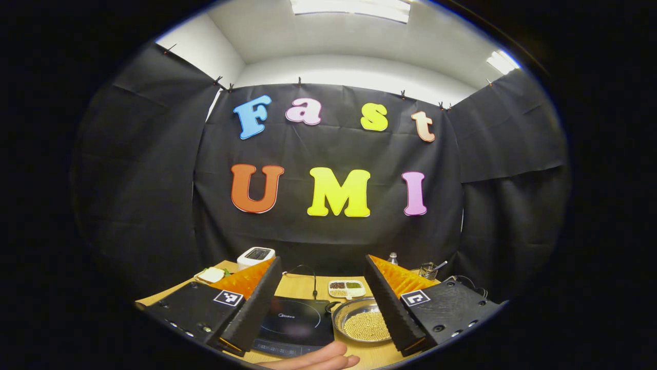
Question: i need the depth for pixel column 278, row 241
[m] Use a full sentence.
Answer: Along the camera's viewing axis, pixel column 278, row 241 is 0.829 m out.

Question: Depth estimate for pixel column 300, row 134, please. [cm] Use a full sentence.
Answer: Pixel column 300, row 134 appears at a camera distance of 92.1 cm.

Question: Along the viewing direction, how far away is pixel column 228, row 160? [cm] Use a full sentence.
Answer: The estimated depth of pixel column 228, row 160 from the camera is 84.3 cm.

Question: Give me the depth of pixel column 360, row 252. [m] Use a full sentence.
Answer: The distance between the lens and pixel column 360, row 252 is 0.830 m.

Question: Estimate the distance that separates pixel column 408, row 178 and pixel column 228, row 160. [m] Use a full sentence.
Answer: The distance from pixel column 408, row 178 to pixel column 228, row 160 is 1.091 m.

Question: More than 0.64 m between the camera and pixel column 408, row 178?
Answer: Yes.

